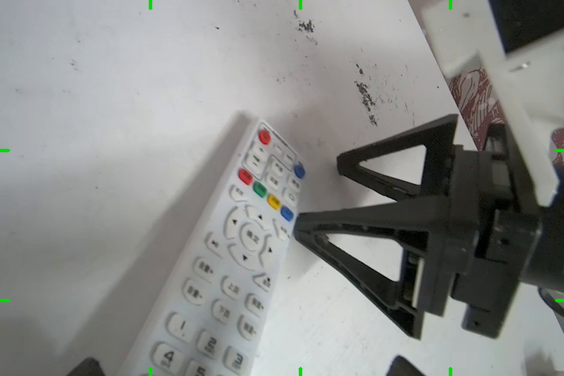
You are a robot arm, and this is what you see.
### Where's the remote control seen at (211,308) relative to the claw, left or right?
Left.

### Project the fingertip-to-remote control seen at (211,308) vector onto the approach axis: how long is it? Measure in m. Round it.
Roughly 0.03 m.

